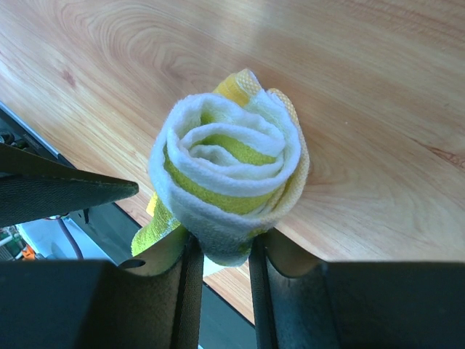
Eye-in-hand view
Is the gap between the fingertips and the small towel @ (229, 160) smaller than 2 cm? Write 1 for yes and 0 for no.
0
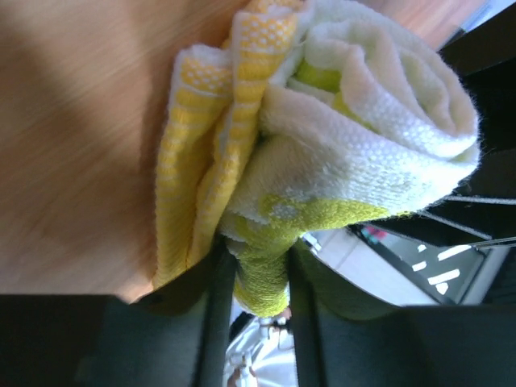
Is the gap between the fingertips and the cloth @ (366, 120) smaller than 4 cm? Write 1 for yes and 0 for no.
0
